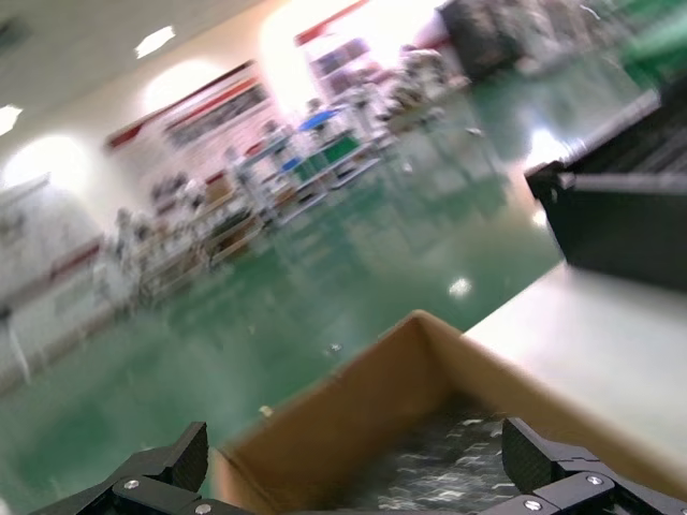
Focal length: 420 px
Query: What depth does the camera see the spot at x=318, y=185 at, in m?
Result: 6.426 m
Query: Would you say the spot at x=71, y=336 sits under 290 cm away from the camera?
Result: No
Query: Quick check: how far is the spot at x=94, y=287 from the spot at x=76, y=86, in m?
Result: 2.867 m
